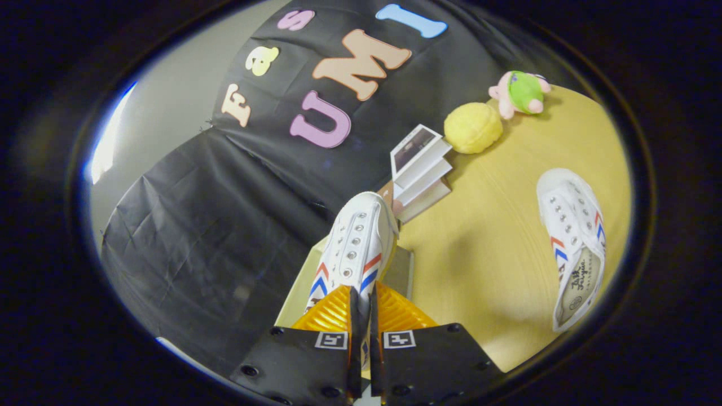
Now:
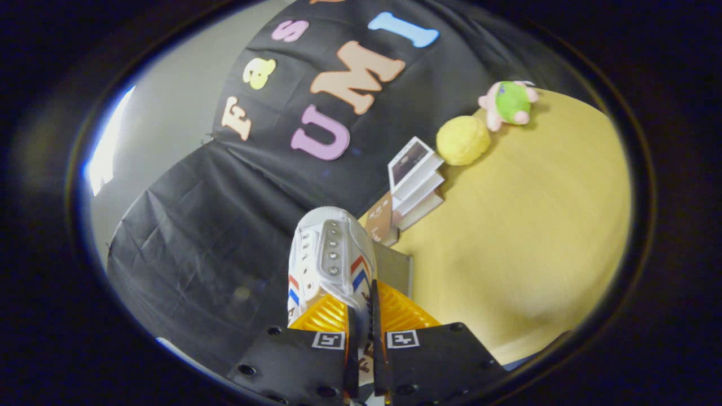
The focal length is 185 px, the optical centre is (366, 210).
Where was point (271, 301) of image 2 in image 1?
[261, 294]
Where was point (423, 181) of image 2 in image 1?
[428, 168]
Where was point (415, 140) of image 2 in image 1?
[420, 127]
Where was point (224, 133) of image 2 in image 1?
[223, 120]
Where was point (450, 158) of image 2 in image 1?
[460, 145]
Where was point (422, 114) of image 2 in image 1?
[428, 104]
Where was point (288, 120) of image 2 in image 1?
[288, 107]
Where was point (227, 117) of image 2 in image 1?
[227, 104]
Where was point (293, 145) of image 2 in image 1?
[292, 132]
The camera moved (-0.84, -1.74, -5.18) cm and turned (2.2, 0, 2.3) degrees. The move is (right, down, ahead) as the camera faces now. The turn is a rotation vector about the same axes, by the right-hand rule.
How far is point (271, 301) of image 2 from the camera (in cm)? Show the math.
Same point in image 1: (261, 294)
Lens distortion: too large to triangulate
Depth: about 74.1 cm
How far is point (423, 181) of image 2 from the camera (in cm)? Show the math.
Same point in image 1: (428, 168)
Lens distortion: too large to triangulate
Depth: about 47.8 cm
